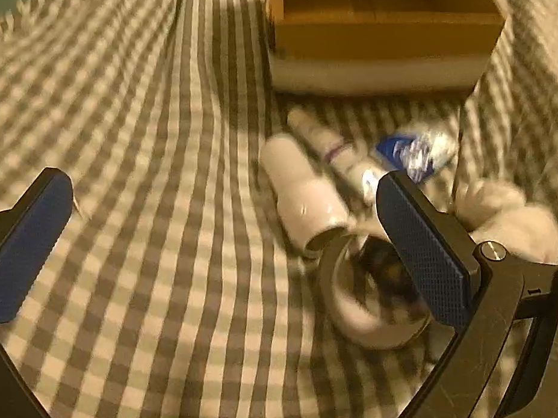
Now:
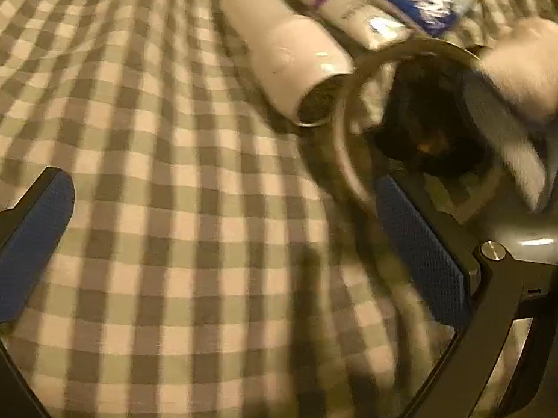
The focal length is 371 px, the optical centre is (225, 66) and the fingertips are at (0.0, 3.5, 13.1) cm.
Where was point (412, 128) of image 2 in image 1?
[383, 261]
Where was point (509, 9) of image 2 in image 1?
[481, 161]
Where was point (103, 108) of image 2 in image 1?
[178, 226]
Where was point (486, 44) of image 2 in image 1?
[456, 190]
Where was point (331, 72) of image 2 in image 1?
[333, 223]
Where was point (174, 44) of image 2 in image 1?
[223, 182]
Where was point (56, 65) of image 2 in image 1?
[139, 188]
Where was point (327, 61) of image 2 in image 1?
[331, 214]
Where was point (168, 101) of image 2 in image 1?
[219, 224]
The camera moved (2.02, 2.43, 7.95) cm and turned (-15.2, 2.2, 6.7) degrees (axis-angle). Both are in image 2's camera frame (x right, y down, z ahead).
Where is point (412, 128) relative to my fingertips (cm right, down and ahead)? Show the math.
Same point in image 1: (383, 261)
Lens distortion: too large to triangulate
Estimated depth ~ 15.1 cm
Right of the camera ~ 8.5 cm
Down from the camera ~ 2.8 cm
Offset = (right, down, depth) - fingertips = (8.5, 2.8, 15.1) - (0.0, 3.5, 13.1) = (8.5, -0.7, 2.0) cm
Is that point where the fingertips would close? no
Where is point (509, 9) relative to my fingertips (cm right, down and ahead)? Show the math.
Same point in image 1: (481, 161)
Lens distortion: too large to triangulate
Estimated depth ~ 20.5 cm
Right of the camera ~ 20.3 cm
Down from the camera ~ -4.1 cm
Offset = (right, down, depth) - fingertips = (20.3, -4.1, 20.5) - (0.0, 3.5, 13.1) = (20.3, -7.6, 7.4) cm
Is that point where the fingertips would close? no
